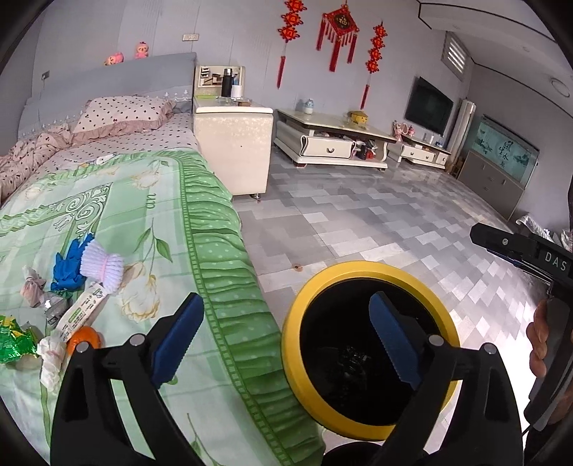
1. What's the camera's distance to pixel (165,92)?
1.32 meters
2. Compute the norm of the vector from pixel (335,75) to pixel (146,265).
2.80 meters
3. distance camera pixel (335,75)
2.13 meters
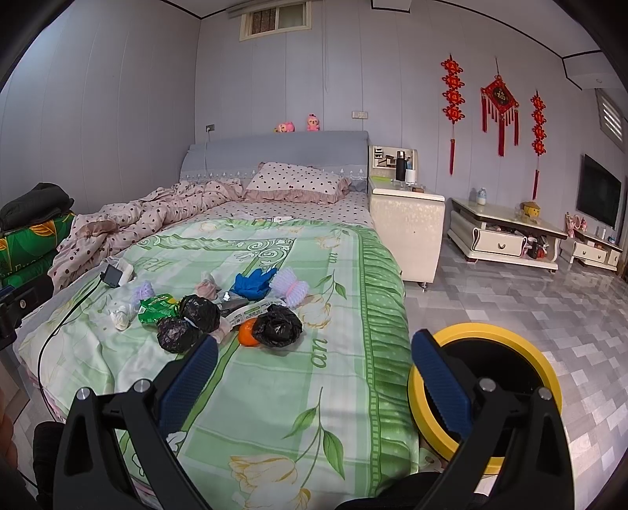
4. What's the camera's distance to pixel (124,297)?
0.50 meters
5. Compute the norm of the vector from pixel (377,104) to pixel (466,177).
1.20 meters
6. distance camera pixel (377,104)
1.96 meters
